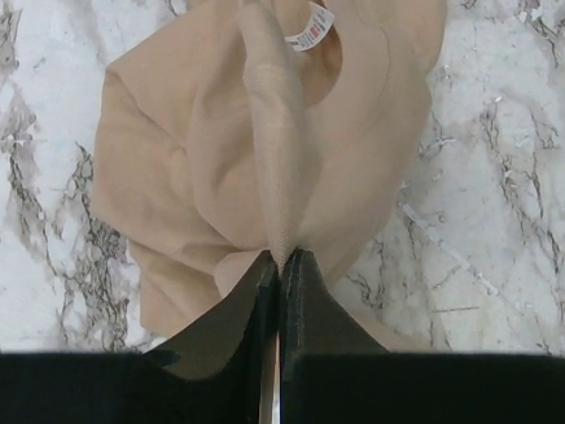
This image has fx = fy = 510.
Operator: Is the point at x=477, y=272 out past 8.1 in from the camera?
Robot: Yes.
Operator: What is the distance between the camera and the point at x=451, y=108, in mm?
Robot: 367 mm.
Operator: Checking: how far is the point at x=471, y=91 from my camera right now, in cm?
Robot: 36.6 cm.
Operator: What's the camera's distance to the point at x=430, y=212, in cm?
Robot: 36.3 cm.
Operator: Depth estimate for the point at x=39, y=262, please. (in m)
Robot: 0.389 m.
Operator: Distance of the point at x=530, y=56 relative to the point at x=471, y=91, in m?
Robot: 0.052 m.
